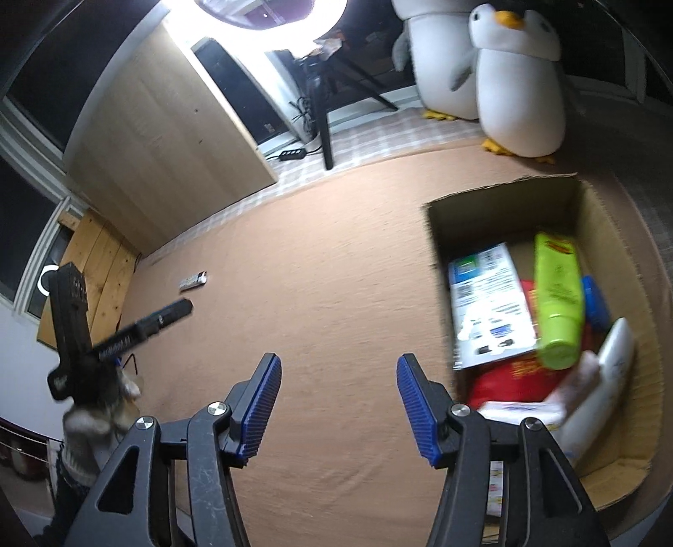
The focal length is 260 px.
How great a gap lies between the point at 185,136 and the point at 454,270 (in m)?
0.495

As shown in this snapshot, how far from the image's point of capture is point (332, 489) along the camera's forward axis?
7.58 inches

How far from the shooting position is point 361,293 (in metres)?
0.268

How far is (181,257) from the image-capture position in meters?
0.504

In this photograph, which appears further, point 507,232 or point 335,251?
point 335,251

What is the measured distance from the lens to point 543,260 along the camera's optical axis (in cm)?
16.0

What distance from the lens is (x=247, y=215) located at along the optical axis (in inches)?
17.19

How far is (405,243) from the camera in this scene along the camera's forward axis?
26.9cm

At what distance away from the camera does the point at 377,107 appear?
0.412m

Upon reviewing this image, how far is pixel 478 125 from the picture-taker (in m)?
0.298

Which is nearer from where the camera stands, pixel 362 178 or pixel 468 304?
pixel 468 304

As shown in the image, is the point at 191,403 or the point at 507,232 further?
the point at 191,403

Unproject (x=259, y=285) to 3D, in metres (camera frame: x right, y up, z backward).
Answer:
(-0.107, 0.008, -0.344)

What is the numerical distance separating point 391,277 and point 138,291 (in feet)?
2.287

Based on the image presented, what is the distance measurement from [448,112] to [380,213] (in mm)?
230

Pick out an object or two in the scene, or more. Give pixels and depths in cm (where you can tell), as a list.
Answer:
- white bottle (610, 370)
- lime-green bottle (557, 303): 12.0 cm
- white-and-blue printed carton (487, 303): 16.9 cm
- cardboard box (605, 236)

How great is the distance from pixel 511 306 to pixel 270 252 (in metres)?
0.309

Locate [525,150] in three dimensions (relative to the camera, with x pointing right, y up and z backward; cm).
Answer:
(23.0, 17.3, -22.0)
